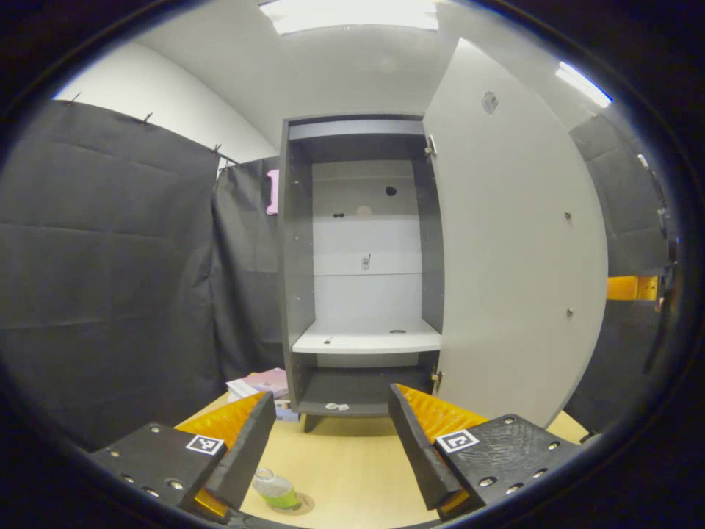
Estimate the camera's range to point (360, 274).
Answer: approximately 76.2 cm
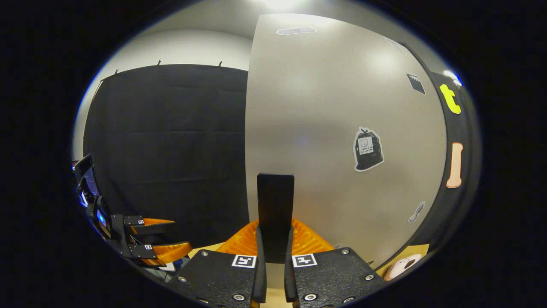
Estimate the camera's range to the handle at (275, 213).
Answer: approximately 10.9 cm
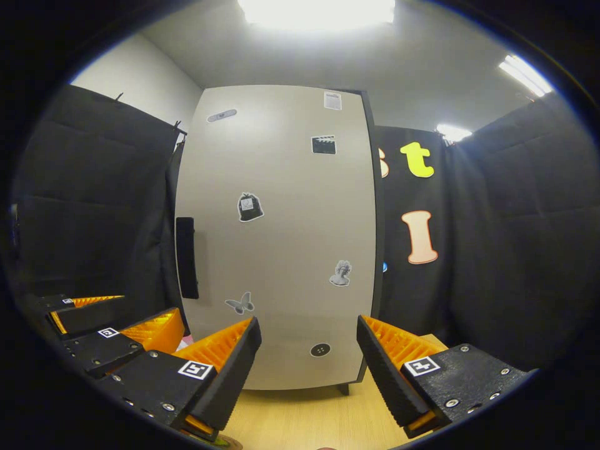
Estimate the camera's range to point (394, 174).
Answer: approximately 103.7 cm
